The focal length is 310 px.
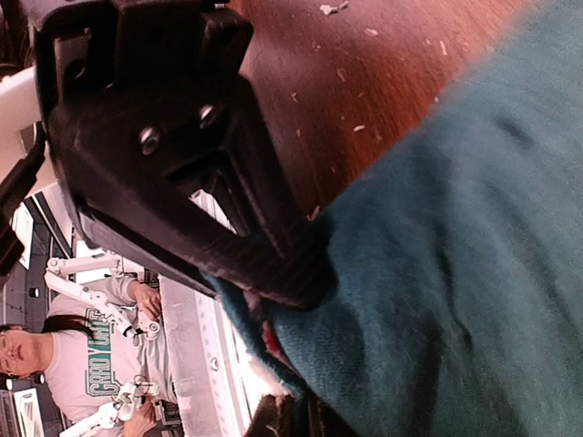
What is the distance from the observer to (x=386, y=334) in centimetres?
6.3

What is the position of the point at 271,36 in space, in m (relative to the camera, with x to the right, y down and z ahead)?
(-0.011, -0.087, 0.133)

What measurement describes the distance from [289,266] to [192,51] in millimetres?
72

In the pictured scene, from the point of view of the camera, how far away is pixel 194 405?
321mm

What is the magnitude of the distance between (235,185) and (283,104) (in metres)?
0.04

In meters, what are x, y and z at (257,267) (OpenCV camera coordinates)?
(-0.010, 0.013, 0.078)

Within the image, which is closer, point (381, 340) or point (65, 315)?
point (381, 340)

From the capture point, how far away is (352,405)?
2.39 inches

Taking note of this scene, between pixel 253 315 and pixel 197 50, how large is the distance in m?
0.08

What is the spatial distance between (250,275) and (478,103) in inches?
2.58

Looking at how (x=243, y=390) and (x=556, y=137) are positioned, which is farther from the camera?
(x=243, y=390)

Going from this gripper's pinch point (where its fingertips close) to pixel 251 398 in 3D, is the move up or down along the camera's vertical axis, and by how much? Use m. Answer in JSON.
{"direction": "down", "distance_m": 0.050}

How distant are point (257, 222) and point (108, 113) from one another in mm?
53

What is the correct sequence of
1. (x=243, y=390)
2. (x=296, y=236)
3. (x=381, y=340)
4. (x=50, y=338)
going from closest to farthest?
1. (x=381, y=340)
2. (x=296, y=236)
3. (x=243, y=390)
4. (x=50, y=338)

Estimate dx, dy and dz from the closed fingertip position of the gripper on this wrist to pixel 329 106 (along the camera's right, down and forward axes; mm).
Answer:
(9, -90, 3)

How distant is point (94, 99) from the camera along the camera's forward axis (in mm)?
69

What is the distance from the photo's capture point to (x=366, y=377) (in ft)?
0.20

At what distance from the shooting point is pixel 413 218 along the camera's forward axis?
0.06 meters

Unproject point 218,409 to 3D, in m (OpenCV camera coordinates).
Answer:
(-0.063, 0.158, 0.215)

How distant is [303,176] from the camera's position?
0.11m

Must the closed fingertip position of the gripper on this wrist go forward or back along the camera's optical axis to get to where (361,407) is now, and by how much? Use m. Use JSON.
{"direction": "back", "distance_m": 0.032}

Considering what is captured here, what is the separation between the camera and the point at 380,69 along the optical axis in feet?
0.24

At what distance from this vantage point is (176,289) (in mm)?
365

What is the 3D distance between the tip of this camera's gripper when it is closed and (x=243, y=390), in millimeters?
99

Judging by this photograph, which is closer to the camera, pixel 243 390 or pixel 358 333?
pixel 358 333

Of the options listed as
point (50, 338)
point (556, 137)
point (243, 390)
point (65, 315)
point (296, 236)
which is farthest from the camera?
point (65, 315)

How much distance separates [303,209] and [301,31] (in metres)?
0.07
